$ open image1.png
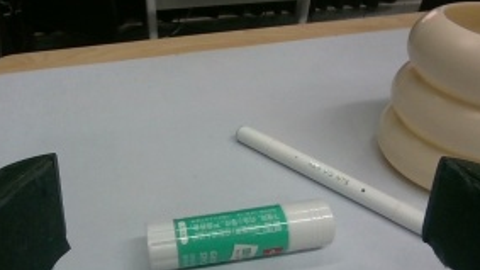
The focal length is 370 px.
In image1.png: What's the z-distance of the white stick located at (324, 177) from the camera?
23.7 cm
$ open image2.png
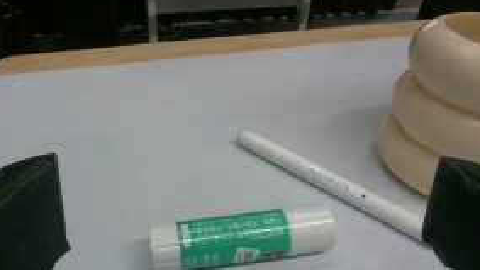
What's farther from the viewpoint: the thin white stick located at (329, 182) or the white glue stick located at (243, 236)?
the thin white stick
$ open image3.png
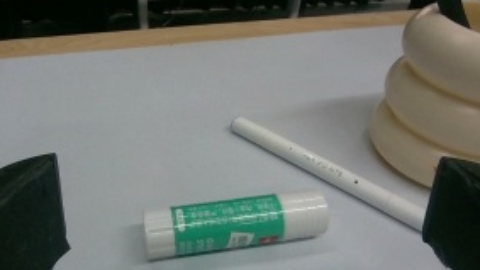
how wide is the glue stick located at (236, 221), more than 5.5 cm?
nope
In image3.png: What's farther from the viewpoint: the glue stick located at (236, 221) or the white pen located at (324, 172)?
the white pen
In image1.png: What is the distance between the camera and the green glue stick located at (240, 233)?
18.4 cm
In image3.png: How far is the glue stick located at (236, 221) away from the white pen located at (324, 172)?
8.4 cm
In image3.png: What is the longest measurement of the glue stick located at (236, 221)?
9.6 cm
